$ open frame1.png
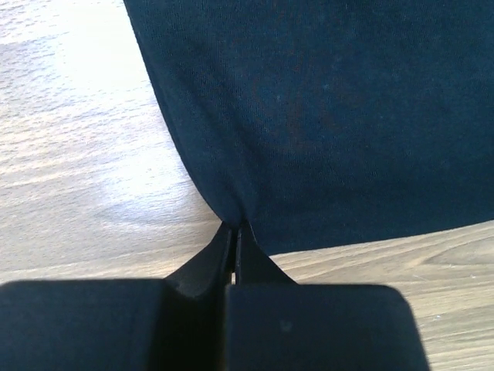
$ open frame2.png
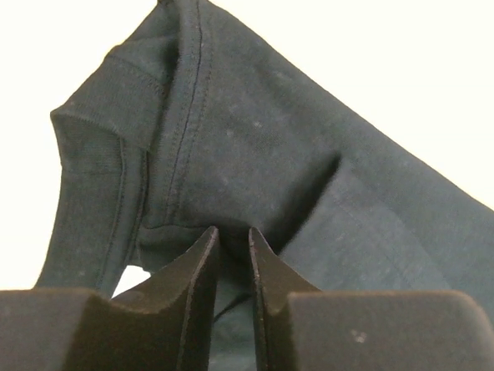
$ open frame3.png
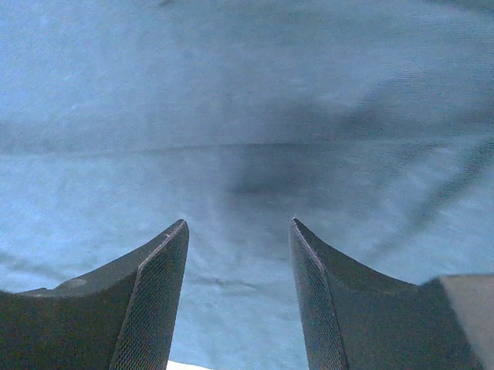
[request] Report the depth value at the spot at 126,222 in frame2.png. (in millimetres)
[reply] Depth: 132 mm.
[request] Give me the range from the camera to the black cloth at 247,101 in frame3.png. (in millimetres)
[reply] Maybe 139 mm.
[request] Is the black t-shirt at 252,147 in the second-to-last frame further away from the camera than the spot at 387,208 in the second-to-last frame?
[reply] No.
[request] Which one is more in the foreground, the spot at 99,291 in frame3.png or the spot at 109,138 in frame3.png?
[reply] the spot at 99,291 in frame3.png
